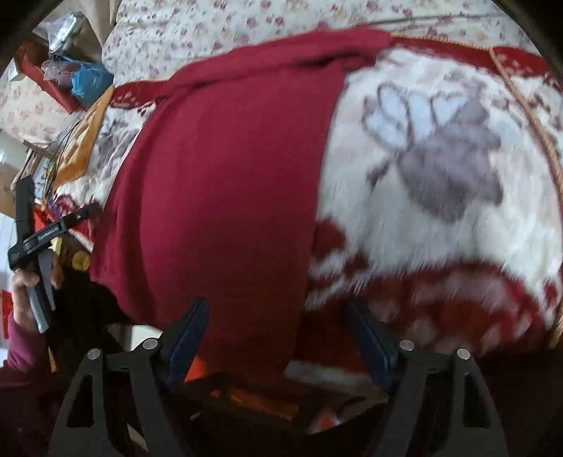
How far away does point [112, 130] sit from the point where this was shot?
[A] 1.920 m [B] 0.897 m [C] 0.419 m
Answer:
C
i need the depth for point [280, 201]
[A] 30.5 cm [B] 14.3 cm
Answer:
B
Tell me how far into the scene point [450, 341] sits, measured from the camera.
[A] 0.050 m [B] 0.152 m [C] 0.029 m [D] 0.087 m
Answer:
D
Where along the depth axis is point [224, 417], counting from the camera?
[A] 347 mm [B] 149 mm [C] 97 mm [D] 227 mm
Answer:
D
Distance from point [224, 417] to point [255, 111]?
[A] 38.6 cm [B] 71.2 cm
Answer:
A
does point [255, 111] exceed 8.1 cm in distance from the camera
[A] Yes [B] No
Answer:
A
